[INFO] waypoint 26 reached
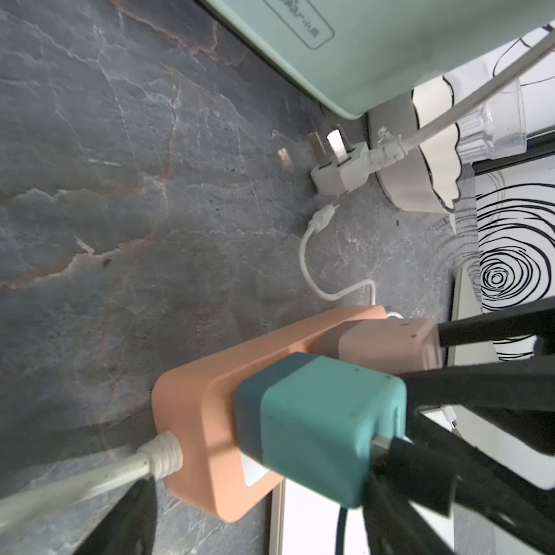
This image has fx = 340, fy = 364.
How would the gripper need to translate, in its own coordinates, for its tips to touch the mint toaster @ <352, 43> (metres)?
0.047 metres to the right / 0.119 metres up / 0.137 metres forward
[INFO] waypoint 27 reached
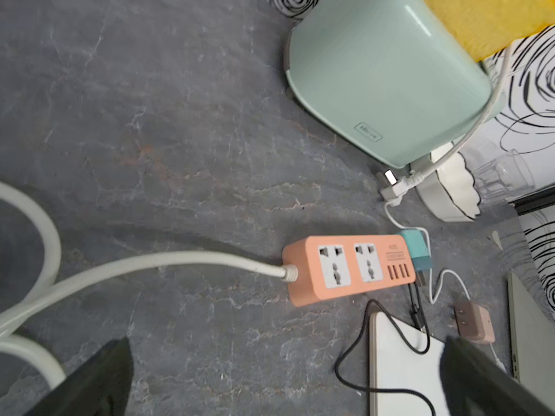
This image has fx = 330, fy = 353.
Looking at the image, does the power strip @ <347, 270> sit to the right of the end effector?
Yes
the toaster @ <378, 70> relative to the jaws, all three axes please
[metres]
0.095 metres to the right / 0.017 metres up / 0.276 metres forward
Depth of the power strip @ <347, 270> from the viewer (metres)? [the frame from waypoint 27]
About 0.297 metres
